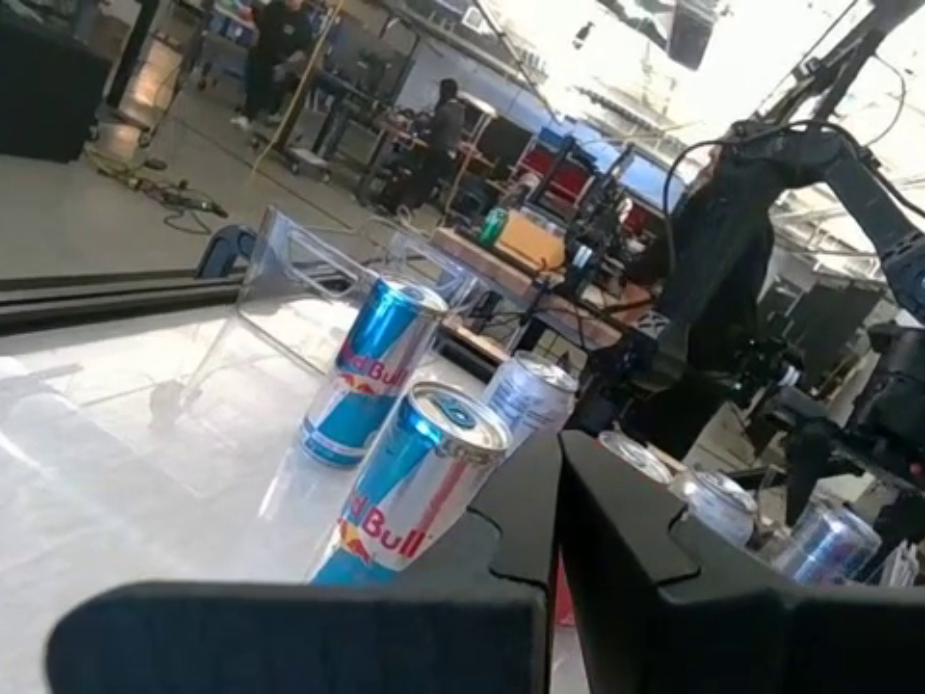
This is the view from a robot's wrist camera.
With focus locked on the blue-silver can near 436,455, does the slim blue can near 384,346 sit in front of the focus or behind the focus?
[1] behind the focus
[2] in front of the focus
1
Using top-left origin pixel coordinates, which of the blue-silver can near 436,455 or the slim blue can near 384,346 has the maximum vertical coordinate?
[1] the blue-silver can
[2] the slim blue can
1
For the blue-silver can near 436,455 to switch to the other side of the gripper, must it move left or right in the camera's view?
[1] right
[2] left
1
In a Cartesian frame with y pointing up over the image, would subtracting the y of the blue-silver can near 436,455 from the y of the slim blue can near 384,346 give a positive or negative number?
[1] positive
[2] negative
1
